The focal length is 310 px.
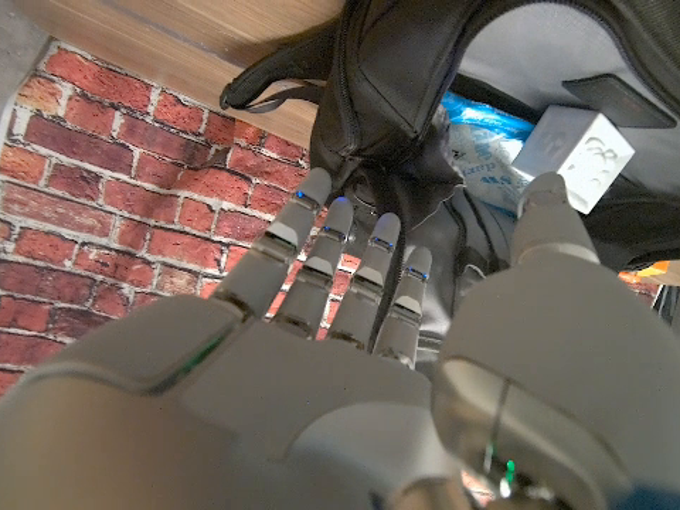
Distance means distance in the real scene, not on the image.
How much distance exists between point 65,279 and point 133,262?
0.139m

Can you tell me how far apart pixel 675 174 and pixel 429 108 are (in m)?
0.198

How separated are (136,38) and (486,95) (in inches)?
23.26

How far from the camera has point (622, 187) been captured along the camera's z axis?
0.272 m

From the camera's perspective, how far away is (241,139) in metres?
0.748

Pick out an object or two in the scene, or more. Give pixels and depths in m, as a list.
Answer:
- white block (580, 156): 0.209 m

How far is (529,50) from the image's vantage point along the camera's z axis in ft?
0.596

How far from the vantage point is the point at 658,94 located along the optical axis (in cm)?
13.2

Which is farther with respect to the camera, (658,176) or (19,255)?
(19,255)

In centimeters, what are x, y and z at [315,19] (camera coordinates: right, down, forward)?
(-2.3, -22.9, 34.5)

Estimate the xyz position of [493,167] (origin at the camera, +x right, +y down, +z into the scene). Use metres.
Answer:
(0.162, -0.085, 0.314)

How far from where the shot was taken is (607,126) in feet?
0.659

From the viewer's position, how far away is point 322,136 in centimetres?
32.7

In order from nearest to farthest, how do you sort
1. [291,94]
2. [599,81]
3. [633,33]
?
[633,33] < [599,81] < [291,94]

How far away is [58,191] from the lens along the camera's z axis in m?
0.759

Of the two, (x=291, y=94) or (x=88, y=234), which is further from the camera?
(x=88, y=234)

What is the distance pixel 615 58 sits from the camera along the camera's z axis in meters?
0.146

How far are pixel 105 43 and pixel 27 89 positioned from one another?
8.02 inches
